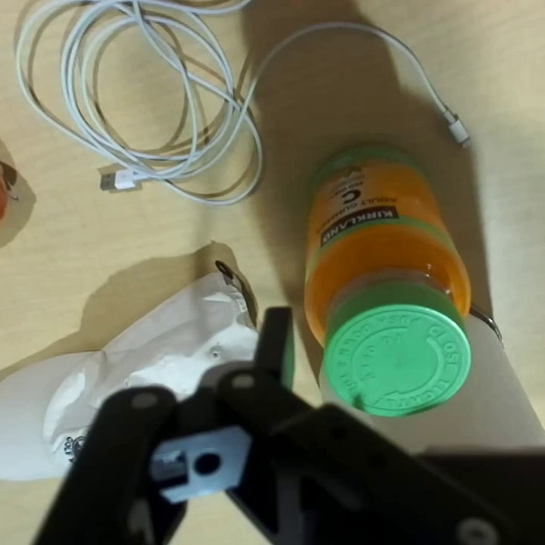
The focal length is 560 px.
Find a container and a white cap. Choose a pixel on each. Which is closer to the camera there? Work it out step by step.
Container: at (387, 282), depth ≈ 26.1 cm
White cap: at (17, 456), depth ≈ 47.8 cm
Comparison: 26.1 < 47.8
Closer: container
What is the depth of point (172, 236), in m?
0.430
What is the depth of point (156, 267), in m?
0.444
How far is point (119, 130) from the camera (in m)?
0.386
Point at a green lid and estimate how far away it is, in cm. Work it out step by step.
Pixel: (397, 347)
Edge pixels: (325, 348), (469, 348)
Size in the image = 469 − 325 = 144 px
Physical size ≈ 6.7 cm
Depth = focal length × physical size ÷ size in the image = 560 × 6.7 ÷ 144 = 26.1 cm
